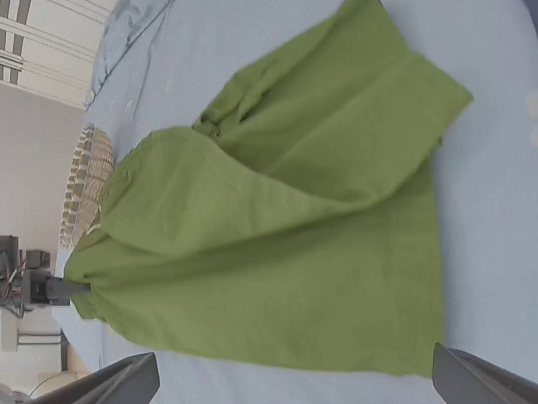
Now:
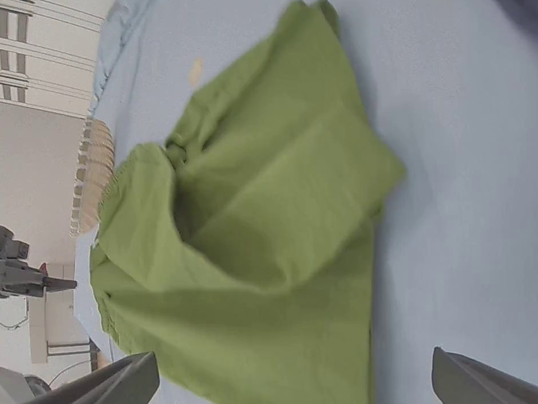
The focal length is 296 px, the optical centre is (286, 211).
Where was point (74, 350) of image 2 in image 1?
[46, 341]
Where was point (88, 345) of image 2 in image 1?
[59, 337]
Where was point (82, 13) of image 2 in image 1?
[88, 2]
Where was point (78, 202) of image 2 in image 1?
[72, 218]
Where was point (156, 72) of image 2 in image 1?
[171, 92]
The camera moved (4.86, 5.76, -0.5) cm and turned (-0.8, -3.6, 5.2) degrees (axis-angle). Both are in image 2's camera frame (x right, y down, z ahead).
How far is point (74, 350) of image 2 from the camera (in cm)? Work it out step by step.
In image 1: (46, 341)
Lens distortion: too large to triangulate
Depth by eye: about 262.2 cm
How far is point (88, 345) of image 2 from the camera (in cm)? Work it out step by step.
In image 1: (59, 337)
Lens distortion: too large to triangulate
Depth by eye: about 275.8 cm
